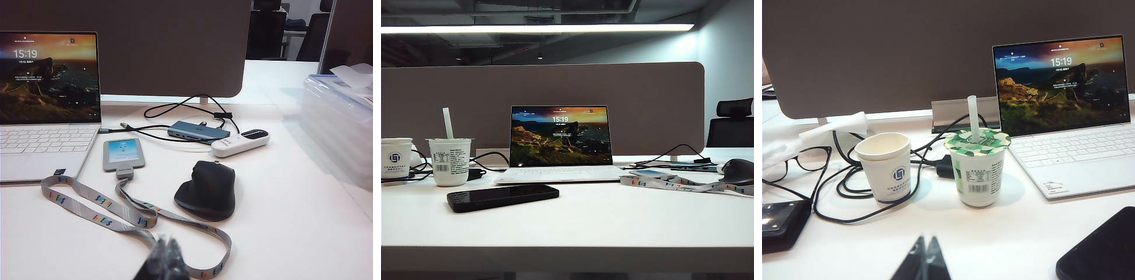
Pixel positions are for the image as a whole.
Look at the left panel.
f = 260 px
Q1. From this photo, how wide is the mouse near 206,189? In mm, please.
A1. About 67 mm.

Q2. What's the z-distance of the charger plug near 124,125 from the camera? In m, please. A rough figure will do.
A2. About 0.58 m.

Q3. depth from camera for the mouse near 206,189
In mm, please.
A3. About 342 mm.

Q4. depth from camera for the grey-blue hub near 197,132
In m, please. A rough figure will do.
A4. About 0.54 m.

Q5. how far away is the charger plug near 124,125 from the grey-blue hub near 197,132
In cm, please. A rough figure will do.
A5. About 17 cm.

